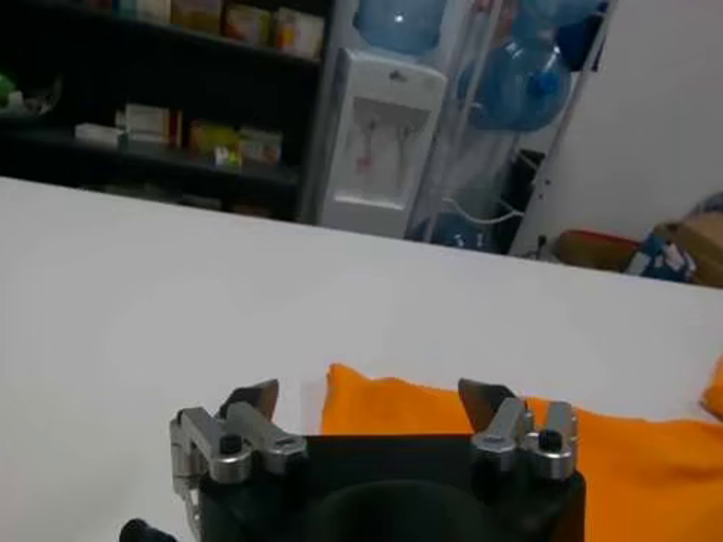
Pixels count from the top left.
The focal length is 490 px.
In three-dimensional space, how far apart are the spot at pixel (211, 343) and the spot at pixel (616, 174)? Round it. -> Roughly 2.1 m.
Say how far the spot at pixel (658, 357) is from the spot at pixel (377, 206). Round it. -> Roughly 1.2 m.
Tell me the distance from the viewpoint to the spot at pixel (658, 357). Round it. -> Roughly 0.5 m.
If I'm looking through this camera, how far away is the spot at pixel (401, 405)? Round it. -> Roughly 0.3 m.
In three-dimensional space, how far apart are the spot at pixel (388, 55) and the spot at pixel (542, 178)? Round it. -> Roughly 0.7 m.
